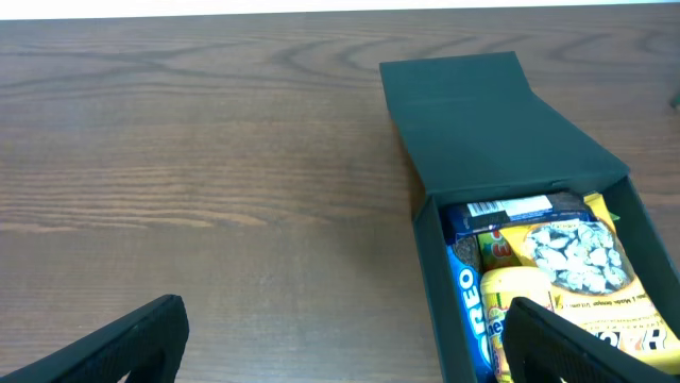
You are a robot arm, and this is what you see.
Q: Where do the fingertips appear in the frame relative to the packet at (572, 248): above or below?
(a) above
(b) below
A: (b) below
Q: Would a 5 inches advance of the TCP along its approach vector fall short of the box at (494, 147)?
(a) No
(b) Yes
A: (b) Yes
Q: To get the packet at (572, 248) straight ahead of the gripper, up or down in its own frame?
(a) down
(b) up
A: (a) down
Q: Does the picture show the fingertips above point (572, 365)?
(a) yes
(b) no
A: (a) yes
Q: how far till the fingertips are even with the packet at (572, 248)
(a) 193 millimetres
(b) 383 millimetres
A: (a) 193 millimetres
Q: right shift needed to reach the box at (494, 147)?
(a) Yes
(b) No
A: (a) Yes
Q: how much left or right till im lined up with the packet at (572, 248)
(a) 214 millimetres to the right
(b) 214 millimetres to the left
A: (a) 214 millimetres to the right
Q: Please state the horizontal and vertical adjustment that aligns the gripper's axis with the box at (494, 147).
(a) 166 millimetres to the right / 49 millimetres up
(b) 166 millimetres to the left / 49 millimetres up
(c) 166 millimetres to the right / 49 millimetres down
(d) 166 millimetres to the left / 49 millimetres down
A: (c) 166 millimetres to the right / 49 millimetres down
